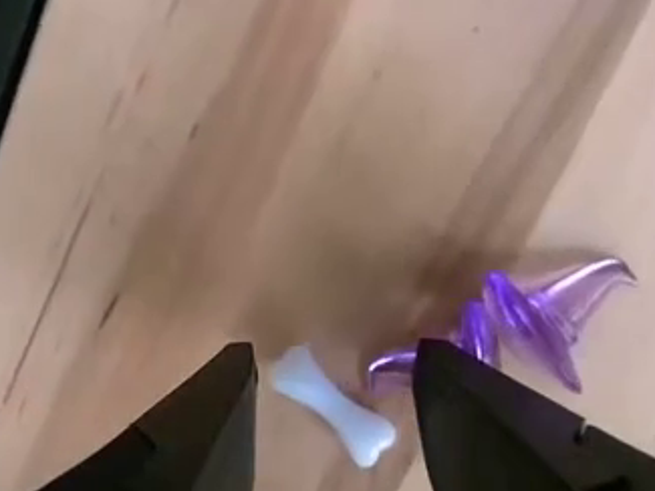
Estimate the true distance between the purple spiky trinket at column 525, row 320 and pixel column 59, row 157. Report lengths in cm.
~8.7 cm

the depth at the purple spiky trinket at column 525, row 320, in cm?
About 11.3 cm from the camera.

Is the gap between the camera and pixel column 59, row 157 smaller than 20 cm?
Yes.

